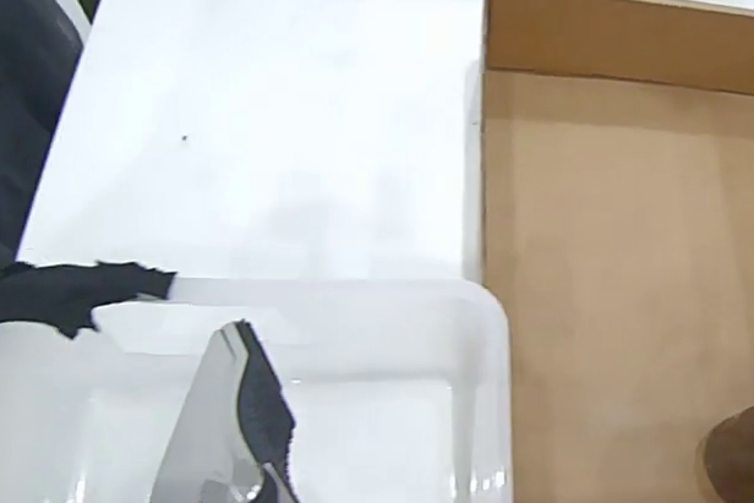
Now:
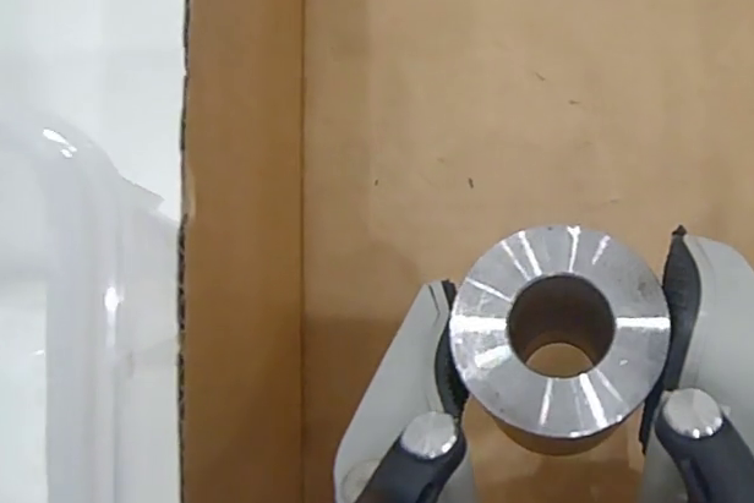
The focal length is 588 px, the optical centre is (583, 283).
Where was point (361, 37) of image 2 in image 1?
[511, 257]
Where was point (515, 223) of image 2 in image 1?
[597, 357]
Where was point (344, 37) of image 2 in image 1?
[502, 257]
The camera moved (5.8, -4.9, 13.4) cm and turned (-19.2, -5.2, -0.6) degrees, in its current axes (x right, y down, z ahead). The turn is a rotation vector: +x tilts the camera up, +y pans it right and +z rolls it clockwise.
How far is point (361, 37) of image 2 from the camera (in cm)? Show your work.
Match in image 1: (511, 257)
Lens distortion: small
Corrected for the turn = (511, 257) rotated by (19.2, 5.2, 0.6) degrees = (563, 49)
Parallax in x = 563 - 361 = 202 px
Pixels from centre = 563 - 583 = -20 px
Depth = (focal length * move right - pixels from centre * move ahead) / parallax = (588 * 5.8 - (-20) * 13.4) / 202 = (3410.4 - (-268)) / 202 = 3678.4 / 202 = 18.2 cm
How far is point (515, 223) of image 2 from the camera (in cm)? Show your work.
Match in image 1: (597, 357)
Lens distortion: small
Corrected for the turn = (597, 357) rotated by (19.2, 5.2, 0.6) degrees = (652, 158)
Parallax in x = 652 - 515 = 137 px
Pixels from centre = 652 - 583 = 69 px
Depth = (focal length * move right - pixels from centre * move ahead) / parallax = (588 * 5.8 - 69 * 13.4) / 137 = (3410.4 - 924.6) / 137 = 2485.8 / 137 = 18.1 cm
